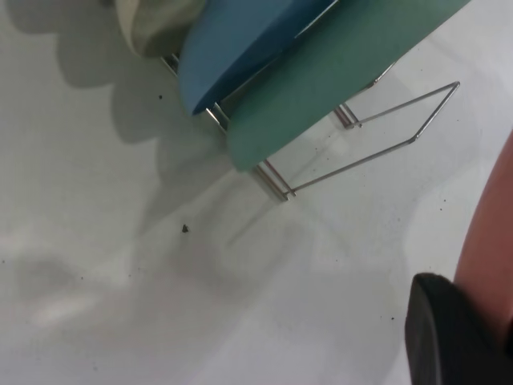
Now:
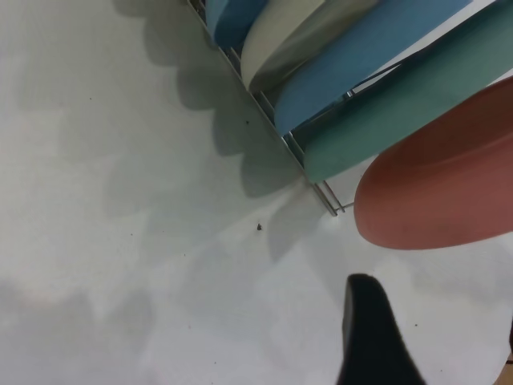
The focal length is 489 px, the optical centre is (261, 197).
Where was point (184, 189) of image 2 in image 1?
[77, 194]
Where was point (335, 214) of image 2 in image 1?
[285, 199]
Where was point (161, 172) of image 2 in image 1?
[41, 175]
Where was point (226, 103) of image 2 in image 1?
[129, 75]
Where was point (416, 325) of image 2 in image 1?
[393, 317]
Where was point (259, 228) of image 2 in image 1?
[185, 229]
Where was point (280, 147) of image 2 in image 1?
[208, 125]
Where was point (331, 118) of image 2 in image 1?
[248, 88]
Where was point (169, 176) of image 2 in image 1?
[54, 178]
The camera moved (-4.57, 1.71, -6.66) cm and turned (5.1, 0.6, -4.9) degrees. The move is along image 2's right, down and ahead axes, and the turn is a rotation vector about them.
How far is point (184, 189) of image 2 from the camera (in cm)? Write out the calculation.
Same point in image 1: (77, 194)
Lens distortion: small
With the camera's turn undone = (77, 194) rotated by (-5.1, -0.6, 4.9) degrees = (70, 222)
Disparity in x = 70 - 184 = -114 px
Pixels from centre = 70 - 261 = -191 px
Depth = (focal length · move right - pixels from centre · move ahead) / disparity = (489 · (-4.57) - (-191) · (-6.66)) / (-114) = (-2234.73 - 1272.06) / (-114) = -3506.79 / (-114) = 30.8 cm
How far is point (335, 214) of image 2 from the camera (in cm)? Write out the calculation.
Same point in image 1: (285, 199)
Lens distortion: small
With the camera's turn undone = (285, 199) rotated by (-5.1, -0.6, 4.9) degrees = (278, 244)
Disparity in x = 278 - 335 = -57 px
Pixels from centre = 278 - 261 = 17 px
Depth = (focal length · move right - pixels from centre · move ahead) / disparity = (489 · (-4.57) - 17 · (-6.66)) / (-57) = (-2234.73 - (-113.22)) / (-57) = -2121.51 / (-57) = 37.2 cm
